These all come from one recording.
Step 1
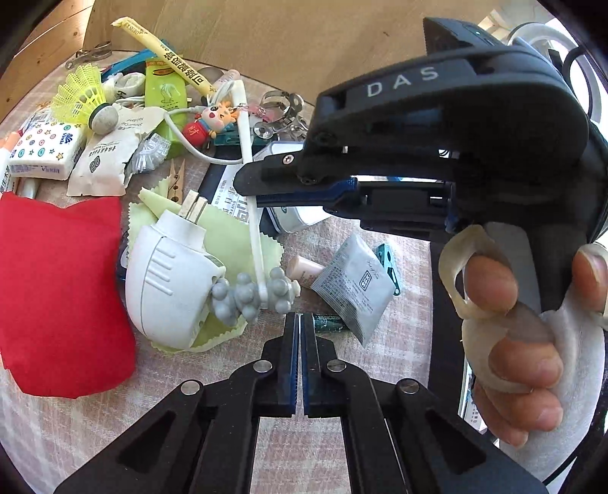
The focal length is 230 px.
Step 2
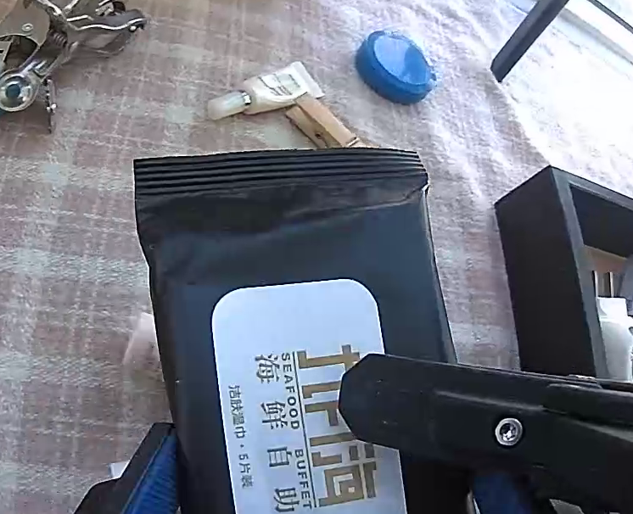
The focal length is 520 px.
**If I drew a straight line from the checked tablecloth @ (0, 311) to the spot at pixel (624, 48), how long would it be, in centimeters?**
62.8

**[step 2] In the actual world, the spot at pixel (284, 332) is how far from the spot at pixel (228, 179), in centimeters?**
4.2

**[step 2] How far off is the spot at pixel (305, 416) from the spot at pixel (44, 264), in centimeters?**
12.4

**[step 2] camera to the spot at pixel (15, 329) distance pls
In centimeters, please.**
16.4

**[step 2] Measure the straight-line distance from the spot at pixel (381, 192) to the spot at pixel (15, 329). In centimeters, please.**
13.5

